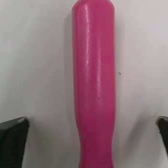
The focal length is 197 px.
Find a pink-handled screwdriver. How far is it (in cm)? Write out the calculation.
Position in the image: (93, 84)
Opposite edges: (75, 109), (116, 108)
Size in the image = √((116 − 75)² + (109 − 108)²) = 41 px
Actual size ≈ 1.9 cm
Depth = focal length × actual size ÷ size in the image = 197 × 1.9 ÷ 41 = 9.1 cm
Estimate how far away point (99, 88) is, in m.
0.088
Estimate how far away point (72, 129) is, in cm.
10.3
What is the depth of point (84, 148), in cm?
9.1
